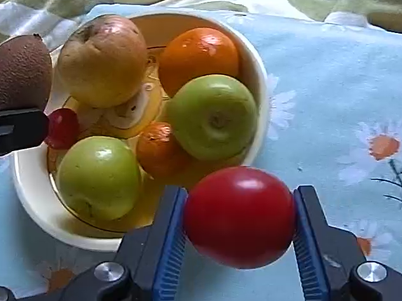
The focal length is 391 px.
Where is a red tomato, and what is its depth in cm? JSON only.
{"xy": [239, 216], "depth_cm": 10.2}
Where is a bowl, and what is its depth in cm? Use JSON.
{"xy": [32, 200], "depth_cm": 23.7}
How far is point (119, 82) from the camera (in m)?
0.269
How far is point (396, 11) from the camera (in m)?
0.480
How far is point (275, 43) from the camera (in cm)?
32.5
